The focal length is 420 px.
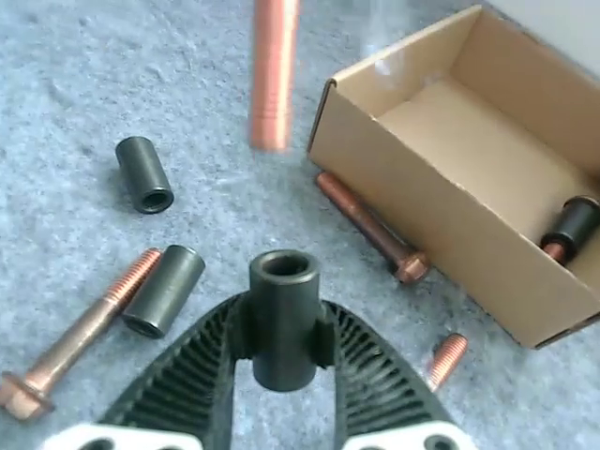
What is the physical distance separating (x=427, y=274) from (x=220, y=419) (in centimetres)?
14.7

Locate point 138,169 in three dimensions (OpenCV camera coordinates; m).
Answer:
(-0.078, -0.025, 0.191)

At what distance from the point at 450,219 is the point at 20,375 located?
17.8 cm

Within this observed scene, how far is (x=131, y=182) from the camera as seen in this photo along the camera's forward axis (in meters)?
0.190

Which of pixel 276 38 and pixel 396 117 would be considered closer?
pixel 276 38

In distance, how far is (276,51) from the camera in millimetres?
84

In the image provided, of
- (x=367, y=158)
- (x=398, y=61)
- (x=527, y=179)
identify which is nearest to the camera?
(x=367, y=158)

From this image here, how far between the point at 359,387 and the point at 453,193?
115 mm

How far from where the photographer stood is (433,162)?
0.256 m

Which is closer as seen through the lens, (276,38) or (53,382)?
(276,38)

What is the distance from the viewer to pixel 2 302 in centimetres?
16.0

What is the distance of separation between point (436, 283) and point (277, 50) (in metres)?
0.156

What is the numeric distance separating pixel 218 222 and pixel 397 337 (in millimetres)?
98

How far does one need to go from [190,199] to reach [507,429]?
172mm

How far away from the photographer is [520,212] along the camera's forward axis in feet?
0.812

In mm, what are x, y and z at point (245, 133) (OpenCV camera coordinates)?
(-37, -52, 239)

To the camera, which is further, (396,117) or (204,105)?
(396,117)

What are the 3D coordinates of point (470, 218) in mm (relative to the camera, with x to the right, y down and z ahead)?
(68, -3, 181)

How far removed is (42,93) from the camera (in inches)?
8.79

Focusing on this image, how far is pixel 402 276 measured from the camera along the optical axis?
194mm

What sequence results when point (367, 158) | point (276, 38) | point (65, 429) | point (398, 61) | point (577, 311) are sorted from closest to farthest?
point (276, 38)
point (65, 429)
point (577, 311)
point (367, 158)
point (398, 61)

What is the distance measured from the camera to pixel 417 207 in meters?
0.198

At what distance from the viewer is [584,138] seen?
10.70 inches
